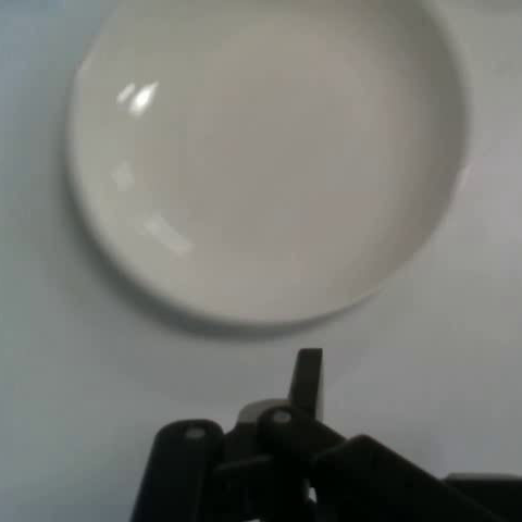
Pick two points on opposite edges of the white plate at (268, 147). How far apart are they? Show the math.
Physical size: about 17.5 cm
Edges: (70, 162), (460, 162)
Size in the image = 460 - 70 = 390 px
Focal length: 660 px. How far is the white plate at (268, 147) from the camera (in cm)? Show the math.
Depth = focal length * physical size / size in the image = 660 * 17.5 / 390 = 29.6 cm
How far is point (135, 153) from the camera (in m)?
0.305
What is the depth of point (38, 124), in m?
0.318
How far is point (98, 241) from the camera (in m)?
0.305
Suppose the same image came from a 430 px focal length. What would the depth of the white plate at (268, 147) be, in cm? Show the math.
Depth = focal length * physical size / size in the image = 430 * 17.5 / 390 = 19.3 cm
